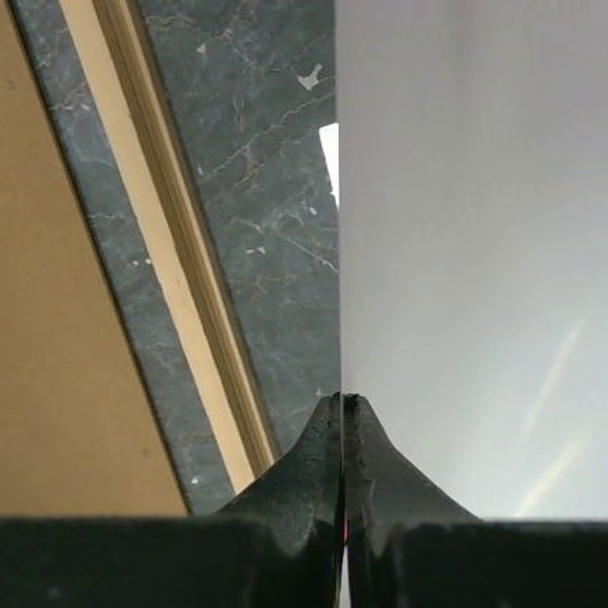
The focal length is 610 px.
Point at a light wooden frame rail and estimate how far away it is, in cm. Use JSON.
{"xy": [106, 28], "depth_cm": 23.4}
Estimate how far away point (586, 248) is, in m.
0.235
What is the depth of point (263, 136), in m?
0.251
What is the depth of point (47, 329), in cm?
33.0
